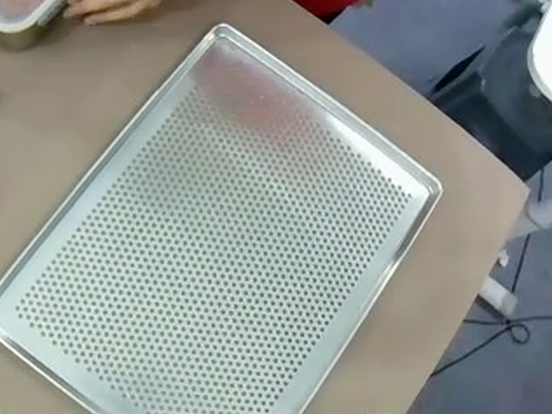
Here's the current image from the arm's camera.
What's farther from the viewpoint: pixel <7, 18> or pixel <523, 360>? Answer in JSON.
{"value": "pixel <523, 360>"}
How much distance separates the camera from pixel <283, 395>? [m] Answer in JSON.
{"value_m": 0.596}
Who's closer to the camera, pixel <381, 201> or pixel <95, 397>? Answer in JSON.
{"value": "pixel <95, 397>"}
